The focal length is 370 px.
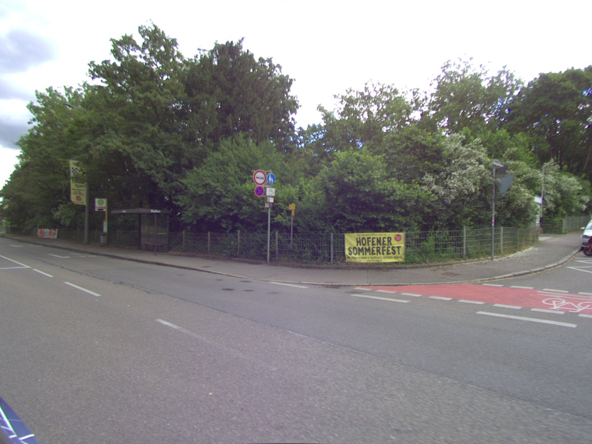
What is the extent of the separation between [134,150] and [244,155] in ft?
22.2

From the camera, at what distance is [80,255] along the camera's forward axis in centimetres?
2174

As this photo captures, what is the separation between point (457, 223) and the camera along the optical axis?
46.1 feet

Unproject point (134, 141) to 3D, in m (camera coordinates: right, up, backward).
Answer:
(-9.45, 4.56, -21.46)

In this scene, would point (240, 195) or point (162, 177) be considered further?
point (162, 177)

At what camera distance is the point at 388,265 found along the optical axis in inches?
489

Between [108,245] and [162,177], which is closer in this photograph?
[162,177]

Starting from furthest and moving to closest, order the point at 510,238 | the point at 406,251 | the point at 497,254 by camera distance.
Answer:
the point at 510,238
the point at 497,254
the point at 406,251

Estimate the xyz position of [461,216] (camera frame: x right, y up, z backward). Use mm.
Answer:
(6075, 193, -13648)

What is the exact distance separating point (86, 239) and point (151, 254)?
14180 mm

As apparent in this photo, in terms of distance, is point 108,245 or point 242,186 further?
point 108,245

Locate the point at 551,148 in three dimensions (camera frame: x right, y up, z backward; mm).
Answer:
(25826, 7259, -37721)

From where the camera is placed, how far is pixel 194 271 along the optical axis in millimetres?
13654

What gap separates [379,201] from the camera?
44.4 feet

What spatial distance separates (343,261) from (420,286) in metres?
3.53

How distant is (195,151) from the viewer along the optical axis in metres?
20.4

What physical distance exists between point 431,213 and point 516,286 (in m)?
5.44

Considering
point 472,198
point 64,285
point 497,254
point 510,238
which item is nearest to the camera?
point 64,285

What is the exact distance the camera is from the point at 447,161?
14.7 metres

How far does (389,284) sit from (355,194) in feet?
11.6

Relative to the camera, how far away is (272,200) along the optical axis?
1470 cm

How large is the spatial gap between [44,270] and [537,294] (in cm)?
1517

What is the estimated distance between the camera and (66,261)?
701 inches
